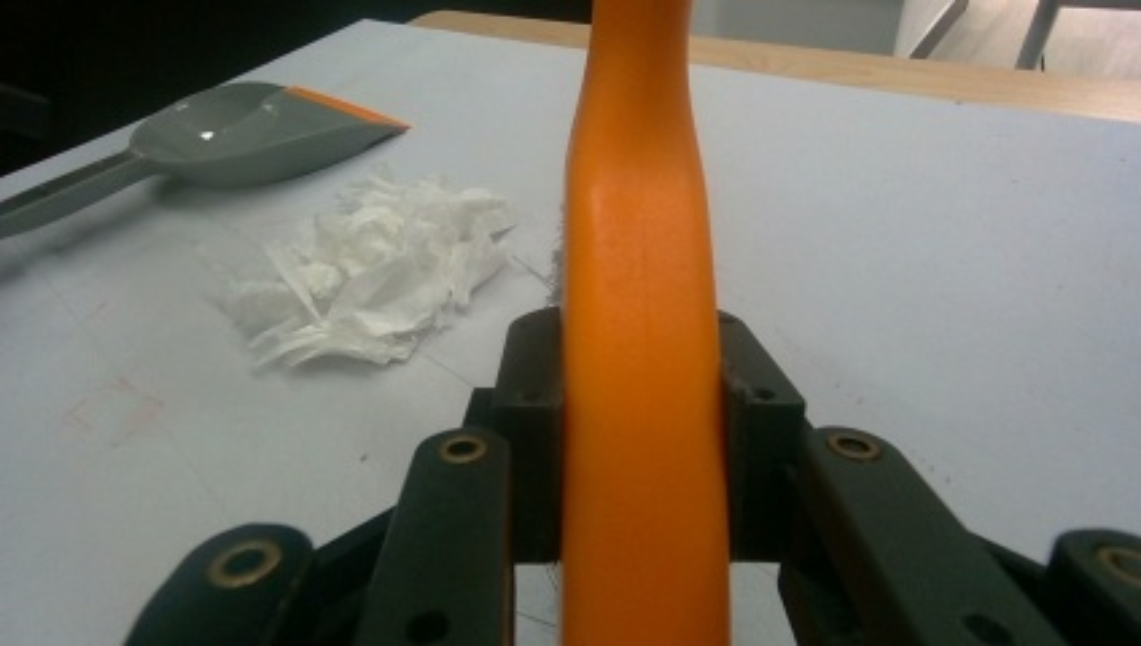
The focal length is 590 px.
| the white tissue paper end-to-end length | 13.2 cm. |
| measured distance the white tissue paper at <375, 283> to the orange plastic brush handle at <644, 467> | 20.8 cm. |
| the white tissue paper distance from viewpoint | 25.7 cm. |
